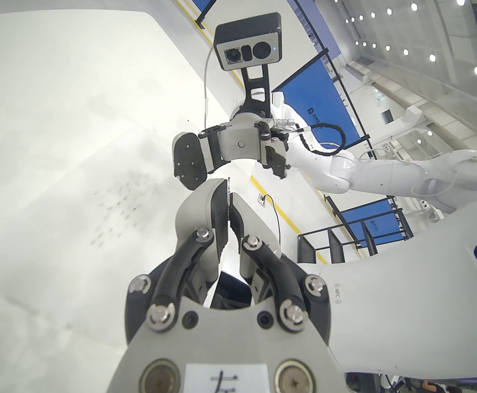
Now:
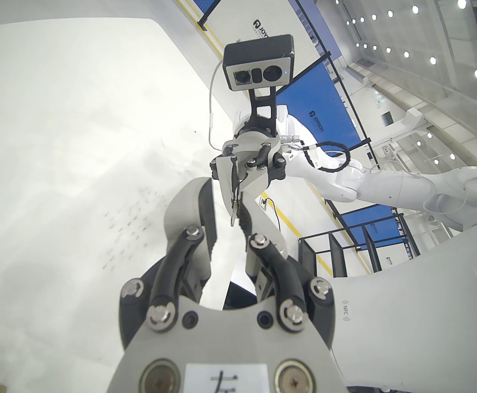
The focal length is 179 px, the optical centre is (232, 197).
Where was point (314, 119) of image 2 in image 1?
[312, 116]
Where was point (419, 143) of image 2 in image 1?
[419, 141]
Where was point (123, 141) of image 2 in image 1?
[115, 125]
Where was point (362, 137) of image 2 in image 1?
[361, 135]
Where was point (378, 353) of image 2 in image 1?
[369, 335]
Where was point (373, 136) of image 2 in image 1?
[373, 134]
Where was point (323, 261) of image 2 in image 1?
[322, 257]
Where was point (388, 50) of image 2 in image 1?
[387, 47]
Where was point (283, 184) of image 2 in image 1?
[283, 182]
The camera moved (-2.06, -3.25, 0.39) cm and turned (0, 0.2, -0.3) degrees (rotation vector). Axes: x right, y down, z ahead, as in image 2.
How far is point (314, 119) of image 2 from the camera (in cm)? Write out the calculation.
Same point in image 1: (312, 116)
Lens distortion: small
With the camera's turn undone = (312, 116) rotated by (0, -0.2, 0.3) degrees = (312, 117)
Parallax in x = 312 - 314 = -2 px, too small to triangulate
Depth by eye: about 288.3 cm
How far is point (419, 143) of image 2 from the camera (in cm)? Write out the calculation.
Same point in image 1: (419, 141)
Lens distortion: too large to triangulate
Depth by eye: about 424.4 cm
